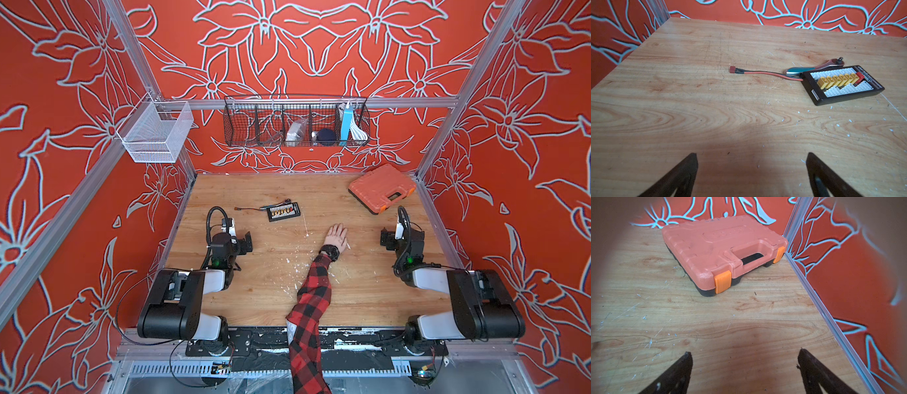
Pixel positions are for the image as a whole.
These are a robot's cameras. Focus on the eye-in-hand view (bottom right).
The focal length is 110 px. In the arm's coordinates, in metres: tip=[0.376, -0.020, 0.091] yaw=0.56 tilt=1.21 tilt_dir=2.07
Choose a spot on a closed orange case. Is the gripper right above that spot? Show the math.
Closed orange case: pixel (721, 248)
Going straight down, the gripper lands at: (737, 372)
Error right in the picture: about -0.051 m
Error up in the picture: about 0.191 m
Picture right, in the arm's axes = (cos(yaw), sin(yaw)) = (cos(0.56), sin(0.56)) = (0.847, 0.531)
Picture up, in the arm's axes = (-sin(yaw), cos(yaw)) = (-0.531, 0.847)
Move = error right * picture right + error up * picture up = -0.051 * (0.847, 0.531) + 0.191 * (-0.531, 0.847) = (-0.145, 0.135) m
Goal = tip + move = (0.376, -0.020) + (-0.145, 0.135) = (0.231, 0.115) m
Distance to move = sqrt((-0.145)^2 + 0.135^2) = 0.198 m
Lined up (within 0.02 m)? 0.198 >= 0.02, so no
